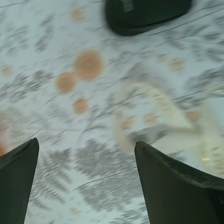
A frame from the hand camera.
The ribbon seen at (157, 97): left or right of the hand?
Easy: right.
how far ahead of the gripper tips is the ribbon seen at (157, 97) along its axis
The ribbon seen at (157, 97): 91 mm.
